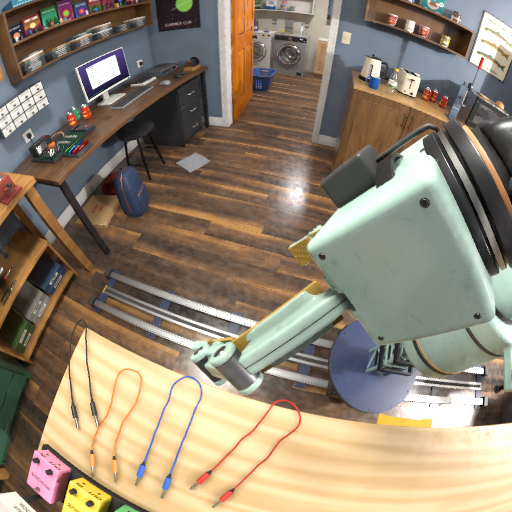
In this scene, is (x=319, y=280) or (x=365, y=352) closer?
(x=365, y=352)

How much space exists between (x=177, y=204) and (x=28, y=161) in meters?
1.25

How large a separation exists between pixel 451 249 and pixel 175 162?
250.9cm

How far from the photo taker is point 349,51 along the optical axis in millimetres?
1602

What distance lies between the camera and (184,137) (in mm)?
2310

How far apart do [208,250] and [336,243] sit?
162.2cm

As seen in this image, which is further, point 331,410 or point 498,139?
point 331,410

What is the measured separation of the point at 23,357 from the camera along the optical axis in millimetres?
1062

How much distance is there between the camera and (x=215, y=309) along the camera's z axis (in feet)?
4.67

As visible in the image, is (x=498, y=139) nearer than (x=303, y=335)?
Yes

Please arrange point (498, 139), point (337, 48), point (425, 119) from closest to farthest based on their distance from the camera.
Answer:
point (498, 139) < point (425, 119) < point (337, 48)

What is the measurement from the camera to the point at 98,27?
111.4cm

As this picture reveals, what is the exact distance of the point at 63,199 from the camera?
5.638 feet

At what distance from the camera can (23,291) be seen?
4.100 ft

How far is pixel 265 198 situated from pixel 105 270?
1.34 metres

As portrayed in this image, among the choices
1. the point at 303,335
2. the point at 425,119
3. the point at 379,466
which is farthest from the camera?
the point at 425,119

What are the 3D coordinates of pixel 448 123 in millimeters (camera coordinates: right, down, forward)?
(99, -68, 91)

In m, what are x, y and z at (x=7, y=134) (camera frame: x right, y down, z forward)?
(-1.563, -0.764, 0.900)

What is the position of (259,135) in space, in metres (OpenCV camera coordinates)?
(0.038, -1.316, 2.551)

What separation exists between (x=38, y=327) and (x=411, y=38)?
3.63 m

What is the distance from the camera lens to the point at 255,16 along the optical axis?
3496 mm

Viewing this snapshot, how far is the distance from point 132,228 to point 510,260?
203.8cm

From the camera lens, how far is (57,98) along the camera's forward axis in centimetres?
126.2
